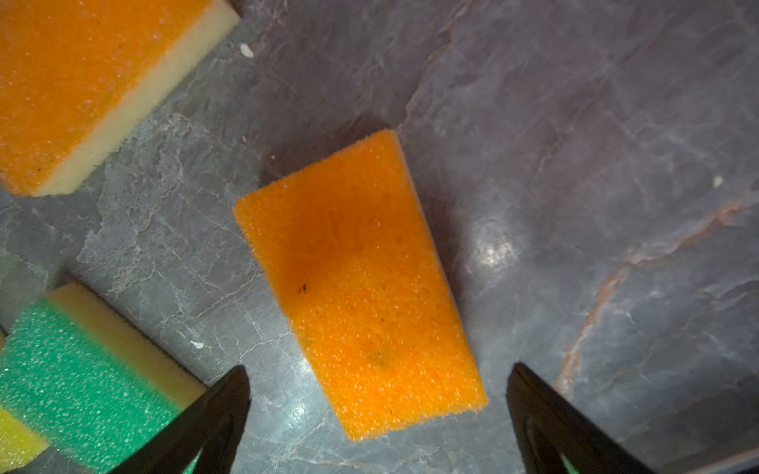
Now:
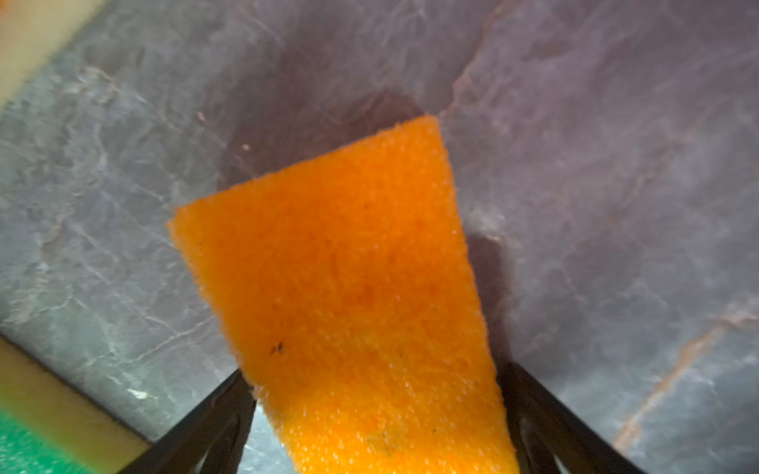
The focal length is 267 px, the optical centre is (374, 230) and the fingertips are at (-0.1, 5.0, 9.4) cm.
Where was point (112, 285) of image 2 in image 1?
[182, 260]
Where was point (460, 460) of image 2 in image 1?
[435, 370]
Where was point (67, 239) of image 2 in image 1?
[154, 228]
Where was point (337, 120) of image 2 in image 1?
[331, 135]
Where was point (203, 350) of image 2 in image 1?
[244, 306]
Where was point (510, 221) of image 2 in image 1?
[455, 196]
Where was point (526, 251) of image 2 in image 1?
[469, 217]
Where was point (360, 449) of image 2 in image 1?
[363, 365]
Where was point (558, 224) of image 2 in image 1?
[489, 196]
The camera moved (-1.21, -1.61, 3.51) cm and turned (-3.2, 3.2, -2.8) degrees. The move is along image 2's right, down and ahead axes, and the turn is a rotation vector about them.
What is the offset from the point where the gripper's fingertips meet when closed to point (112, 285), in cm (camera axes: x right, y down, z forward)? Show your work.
Match in image 1: (182, 260)
Lens distortion: small
Without the rotation = (182, 260) rotated by (3.2, -3.2, 2.8) degrees = (158, 236)
Disparity in y = 236 − 285 = -49 px
Pixels from centre = 236 − 230 = 6 px
Depth = (focal length × move down − pixels from centre × move ahead) ÷ disparity = (267 × (-1.61) − 6 × 3.51) ÷ (-49) = (-429.87 − 21.06) ÷ (-49) = -450.93 ÷ (-49) = 9.2 cm
Right of the camera = (x − centre x) × depth ÷ focal length = (112 − 374) × 9.2 ÷ 267 = -9.0 cm
Down from the camera = (y − centre y) × depth ÷ focal length = (285 − 230) × 9.2 ÷ 267 = 1.9 cm
From the fingertips = (right, down, depth) − fingertips = (-9.0, 1.9, 9.2) − (-0.1, 5.0, 9.4) = (-8.9, -3.1, -0.2) cm
Is that point where the fingertips would close? no
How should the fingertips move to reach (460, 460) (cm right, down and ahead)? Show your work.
Match in image 1: (435, 370)
Lens distortion: small
Without the rotation = (435, 370) rotated by (3.2, -3.2, 2.8) degrees = (412, 353)
Disparity in y = 353 − 460 = -107 px
Pixels from centre = 353 − 230 = 123 px
Depth = (focal length × move down − pixels from centre × move ahead) ÷ disparity = (267 × (-1.61) − 123 × 3.51) ÷ (-107) = (-429.87 − 431.73) ÷ (-107) = -861.6 ÷ (-107) = 8.1 cm
Right of the camera ≈ 2.6 cm
Down from the camera ≈ 6.5 cm
From the fingertips = (right, down, depth) − fingertips = (2.6, 6.5, 8.1) − (-0.1, 5.0, 9.4) = (2.7, 1.5, -1.3) cm
Is that point where the fingertips would close? maybe
